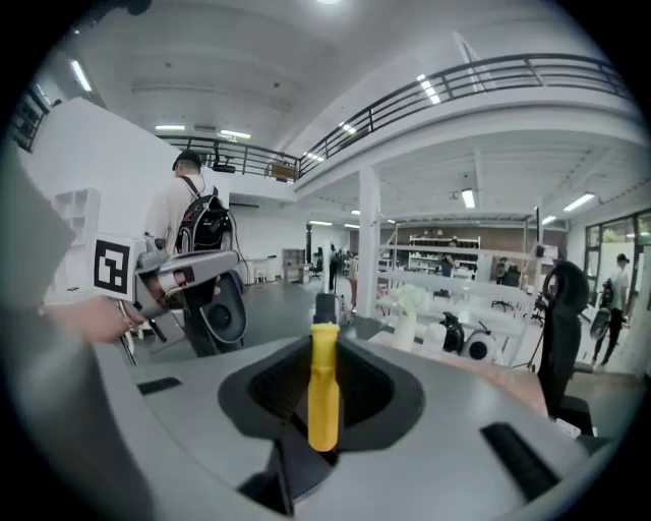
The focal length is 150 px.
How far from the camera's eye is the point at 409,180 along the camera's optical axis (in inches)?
113.04

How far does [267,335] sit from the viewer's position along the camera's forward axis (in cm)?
181.8

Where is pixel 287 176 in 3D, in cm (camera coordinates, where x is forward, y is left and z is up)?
(386.8, 113.8, 238.9)

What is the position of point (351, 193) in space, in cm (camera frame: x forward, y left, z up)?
(400.1, -63.8, 189.3)

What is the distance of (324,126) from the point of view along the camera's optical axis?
5095 millimetres

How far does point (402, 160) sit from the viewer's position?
5.756ft

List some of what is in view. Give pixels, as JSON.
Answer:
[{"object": "yellow-handled screwdriver", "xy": [323, 383]}]

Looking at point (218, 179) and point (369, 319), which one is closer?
point (218, 179)

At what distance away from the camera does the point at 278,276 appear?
204.01 inches

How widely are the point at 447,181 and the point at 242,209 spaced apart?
17.454 ft

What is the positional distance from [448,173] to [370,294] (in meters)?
2.73

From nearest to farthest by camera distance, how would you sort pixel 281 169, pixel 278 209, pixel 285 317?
pixel 285 317, pixel 281 169, pixel 278 209

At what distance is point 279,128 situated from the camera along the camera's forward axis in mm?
4609

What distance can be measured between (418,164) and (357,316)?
2.86 meters

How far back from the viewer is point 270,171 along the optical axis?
3649mm

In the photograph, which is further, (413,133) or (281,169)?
(281,169)

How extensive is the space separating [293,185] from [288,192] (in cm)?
24.6

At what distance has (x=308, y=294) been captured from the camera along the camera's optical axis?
367.5 centimetres
